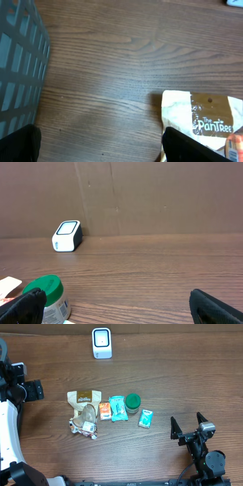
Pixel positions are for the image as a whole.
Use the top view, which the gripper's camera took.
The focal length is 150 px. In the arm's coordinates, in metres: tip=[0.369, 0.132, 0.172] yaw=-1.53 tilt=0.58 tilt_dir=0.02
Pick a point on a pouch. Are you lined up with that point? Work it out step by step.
Pouch: at (201, 117)
Where the gripper would land: (98, 111)
Offset right in the image ≈ 0.160 m
Offset up in the image ≈ -0.005 m
Image right, in the arm's axes = (cos(yaw), sin(yaw)) = (cos(-1.53), sin(-1.53)) = (0.041, -0.999)
Image up, in the arm's axes = (-sin(yaw), cos(yaw)) = (0.999, 0.041)
Move = offset right * image right + offset up * image up = 0.160 * (0.041, -0.999) + (-0.005) * (0.999, 0.041) = (0.002, -0.160) m
Goal = tip + move = (0.369, 0.132) + (0.002, -0.160) = (0.371, -0.028) m
Distance to move = sqrt(0.002^2 + (-0.160)^2) = 0.160 m
Lined up (within 0.02 m)? 0.160 >= 0.02, so no
